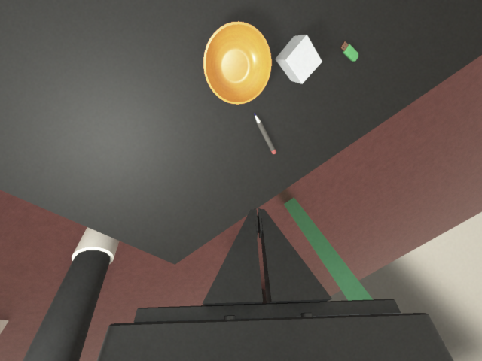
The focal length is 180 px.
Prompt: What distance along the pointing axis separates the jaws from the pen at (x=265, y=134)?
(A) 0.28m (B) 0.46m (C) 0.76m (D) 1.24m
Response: A

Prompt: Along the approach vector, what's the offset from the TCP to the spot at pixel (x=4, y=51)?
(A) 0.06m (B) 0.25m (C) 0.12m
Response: B

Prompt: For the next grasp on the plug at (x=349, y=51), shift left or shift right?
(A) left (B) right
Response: B

